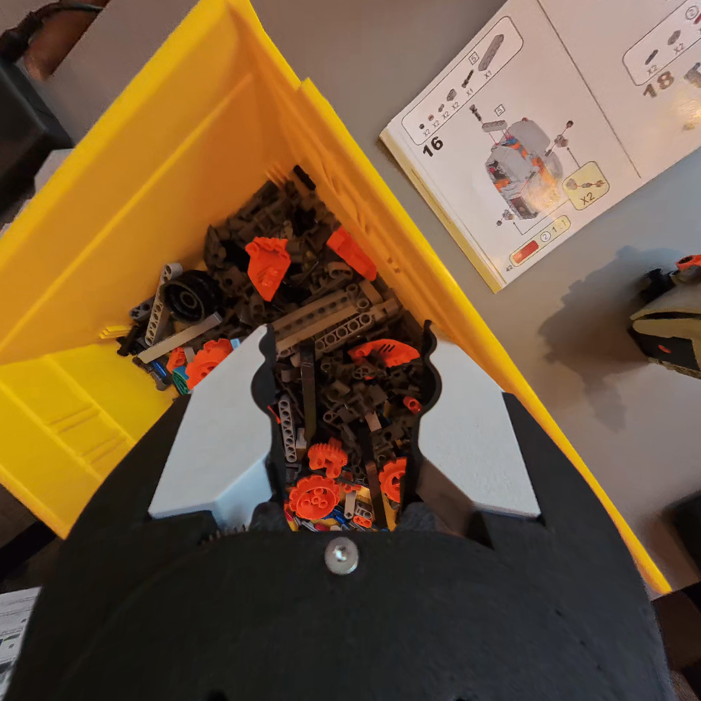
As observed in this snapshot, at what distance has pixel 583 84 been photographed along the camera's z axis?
160 millimetres

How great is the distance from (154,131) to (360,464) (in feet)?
0.71

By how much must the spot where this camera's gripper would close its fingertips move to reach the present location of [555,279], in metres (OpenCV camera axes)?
(0.137, -0.033, 0.042)

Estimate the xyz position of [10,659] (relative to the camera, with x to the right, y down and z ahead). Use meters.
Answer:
(-0.841, 0.765, 0.728)

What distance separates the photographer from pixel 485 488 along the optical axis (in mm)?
64

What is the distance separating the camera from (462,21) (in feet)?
0.54

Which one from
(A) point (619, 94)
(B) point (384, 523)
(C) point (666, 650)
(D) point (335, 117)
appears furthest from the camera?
(C) point (666, 650)

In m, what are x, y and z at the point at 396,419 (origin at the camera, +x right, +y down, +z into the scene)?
(0.032, 0.048, 0.204)

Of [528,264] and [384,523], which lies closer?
[528,264]

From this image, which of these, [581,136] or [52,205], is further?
[581,136]

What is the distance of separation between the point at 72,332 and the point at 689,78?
0.36 metres

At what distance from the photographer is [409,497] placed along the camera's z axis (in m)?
0.21

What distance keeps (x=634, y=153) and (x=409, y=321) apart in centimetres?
15.5

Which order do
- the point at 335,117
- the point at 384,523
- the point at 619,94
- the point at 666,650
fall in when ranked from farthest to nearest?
the point at 666,650 → the point at 384,523 → the point at 619,94 → the point at 335,117

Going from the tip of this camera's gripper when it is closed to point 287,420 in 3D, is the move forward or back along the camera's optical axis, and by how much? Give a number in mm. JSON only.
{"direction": "forward", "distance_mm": 51}

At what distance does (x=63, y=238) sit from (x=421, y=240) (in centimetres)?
14.4

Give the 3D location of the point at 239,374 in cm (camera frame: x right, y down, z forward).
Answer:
(-3.7, 0.8, 9.8)

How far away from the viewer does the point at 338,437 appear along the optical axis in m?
0.21

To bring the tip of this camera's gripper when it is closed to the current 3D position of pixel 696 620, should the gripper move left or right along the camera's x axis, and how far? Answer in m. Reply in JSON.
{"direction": "right", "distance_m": 0.430}

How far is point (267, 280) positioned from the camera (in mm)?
183

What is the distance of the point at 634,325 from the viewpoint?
0.618 feet

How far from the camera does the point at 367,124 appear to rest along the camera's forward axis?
181mm

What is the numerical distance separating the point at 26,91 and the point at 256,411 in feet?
0.85

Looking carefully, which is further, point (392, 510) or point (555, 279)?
point (392, 510)

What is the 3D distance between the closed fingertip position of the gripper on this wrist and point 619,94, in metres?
0.19

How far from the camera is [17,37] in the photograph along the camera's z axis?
0.564 ft

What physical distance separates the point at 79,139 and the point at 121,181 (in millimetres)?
140
